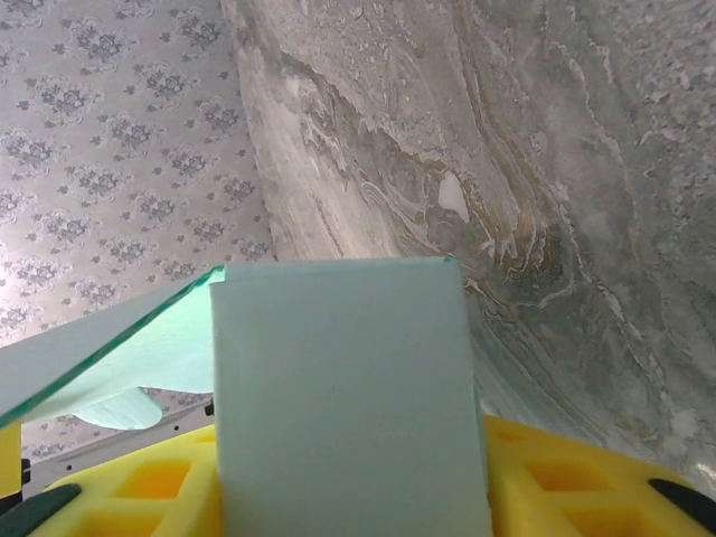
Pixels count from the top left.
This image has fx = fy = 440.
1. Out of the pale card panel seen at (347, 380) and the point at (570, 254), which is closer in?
pale card panel seen at (347, 380)
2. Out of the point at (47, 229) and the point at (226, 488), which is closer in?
point at (226, 488)
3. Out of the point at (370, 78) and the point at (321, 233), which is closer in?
point at (370, 78)
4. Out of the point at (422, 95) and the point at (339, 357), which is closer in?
point at (339, 357)
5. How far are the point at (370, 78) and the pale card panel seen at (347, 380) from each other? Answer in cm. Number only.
18.5
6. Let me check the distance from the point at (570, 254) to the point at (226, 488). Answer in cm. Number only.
10.7
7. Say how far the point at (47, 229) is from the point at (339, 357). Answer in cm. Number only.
72.6
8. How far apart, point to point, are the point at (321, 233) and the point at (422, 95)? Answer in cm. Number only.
23.9
